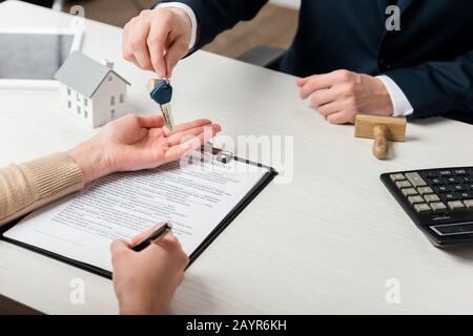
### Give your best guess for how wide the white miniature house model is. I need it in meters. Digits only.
0.1

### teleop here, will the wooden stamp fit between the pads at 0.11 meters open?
Yes

